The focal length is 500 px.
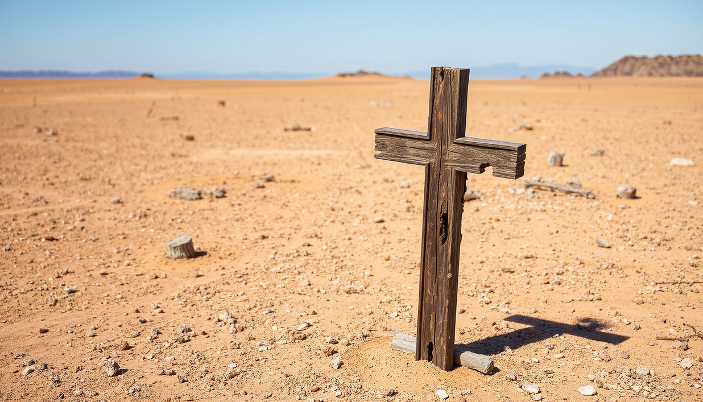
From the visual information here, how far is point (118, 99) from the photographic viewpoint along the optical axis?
4193cm

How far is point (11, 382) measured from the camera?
180 inches

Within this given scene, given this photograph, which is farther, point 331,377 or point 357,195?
point 357,195

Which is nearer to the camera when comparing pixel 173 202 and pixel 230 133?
pixel 173 202

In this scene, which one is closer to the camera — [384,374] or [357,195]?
[384,374]

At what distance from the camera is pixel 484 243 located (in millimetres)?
8034

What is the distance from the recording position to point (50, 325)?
5678mm

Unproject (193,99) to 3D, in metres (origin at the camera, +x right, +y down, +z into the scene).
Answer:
(-13.27, -8.51, 41.80)

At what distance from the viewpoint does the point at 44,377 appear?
4650 mm

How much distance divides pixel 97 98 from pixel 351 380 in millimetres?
45629

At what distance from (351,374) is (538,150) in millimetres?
12399

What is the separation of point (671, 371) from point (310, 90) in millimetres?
65141

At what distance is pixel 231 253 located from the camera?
309 inches

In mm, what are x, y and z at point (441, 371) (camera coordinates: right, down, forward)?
(837, 1595, 4698)

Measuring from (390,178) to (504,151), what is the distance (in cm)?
797

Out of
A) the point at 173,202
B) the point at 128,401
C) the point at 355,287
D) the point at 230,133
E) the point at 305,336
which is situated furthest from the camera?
the point at 230,133

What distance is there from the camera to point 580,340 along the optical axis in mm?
5213

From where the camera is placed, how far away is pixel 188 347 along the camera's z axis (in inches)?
206

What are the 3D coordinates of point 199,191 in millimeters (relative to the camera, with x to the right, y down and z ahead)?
(-3339, -214, 10980)

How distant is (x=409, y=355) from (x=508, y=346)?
1.03m

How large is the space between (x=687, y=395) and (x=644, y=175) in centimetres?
893

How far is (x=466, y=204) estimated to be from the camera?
997 centimetres

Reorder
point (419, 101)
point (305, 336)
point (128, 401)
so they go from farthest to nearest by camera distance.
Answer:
1. point (419, 101)
2. point (305, 336)
3. point (128, 401)
